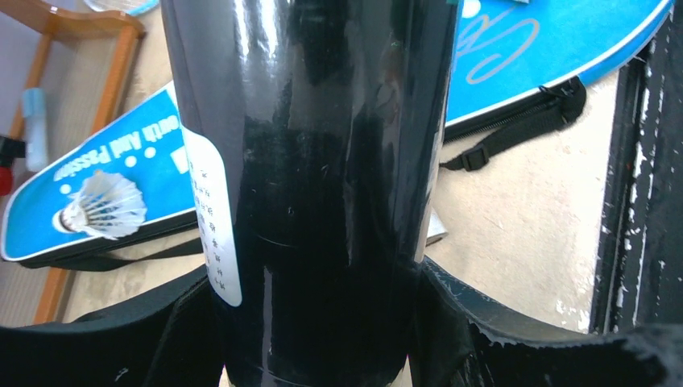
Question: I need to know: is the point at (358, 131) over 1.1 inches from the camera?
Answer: Yep.

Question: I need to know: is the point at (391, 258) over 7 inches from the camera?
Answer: Nope.

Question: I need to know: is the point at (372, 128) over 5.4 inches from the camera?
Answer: Nope.

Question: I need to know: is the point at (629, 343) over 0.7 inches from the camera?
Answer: Yep.

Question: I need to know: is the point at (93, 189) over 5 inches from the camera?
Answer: Yep.

